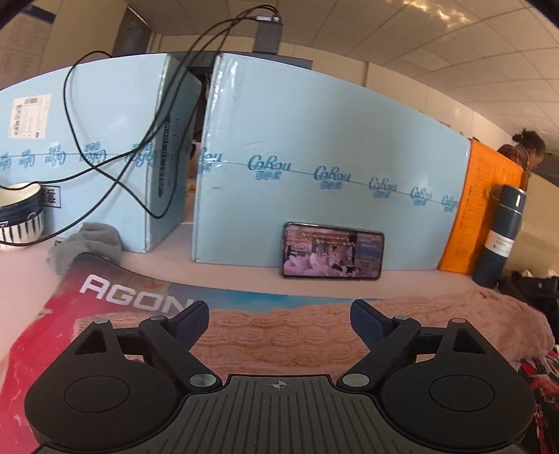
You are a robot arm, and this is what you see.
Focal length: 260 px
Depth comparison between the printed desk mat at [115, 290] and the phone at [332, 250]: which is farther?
My answer is the phone.
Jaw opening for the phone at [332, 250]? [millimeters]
About 74 millimeters across.
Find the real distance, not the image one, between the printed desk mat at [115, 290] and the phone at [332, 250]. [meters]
Estimated: 0.285 meters.
